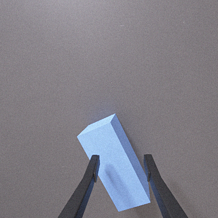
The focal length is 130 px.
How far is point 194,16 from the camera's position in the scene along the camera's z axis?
132 mm

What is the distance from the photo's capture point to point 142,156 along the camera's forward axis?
17.9 cm

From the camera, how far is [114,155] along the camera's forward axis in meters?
0.146

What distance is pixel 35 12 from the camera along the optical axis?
0.166m

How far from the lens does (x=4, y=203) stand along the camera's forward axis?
25.0 cm

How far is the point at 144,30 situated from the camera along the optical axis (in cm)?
14.5

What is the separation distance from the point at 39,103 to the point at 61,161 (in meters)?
0.089

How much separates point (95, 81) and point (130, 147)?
0.095m

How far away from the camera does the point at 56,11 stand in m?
0.161

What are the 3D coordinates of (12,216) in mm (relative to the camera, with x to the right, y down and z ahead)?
(-166, 189, 253)

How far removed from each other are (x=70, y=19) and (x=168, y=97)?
0.148 m

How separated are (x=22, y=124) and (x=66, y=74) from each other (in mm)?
101

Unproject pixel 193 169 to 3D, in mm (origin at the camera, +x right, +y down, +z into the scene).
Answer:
(114, 81, 168)

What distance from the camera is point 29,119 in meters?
0.201
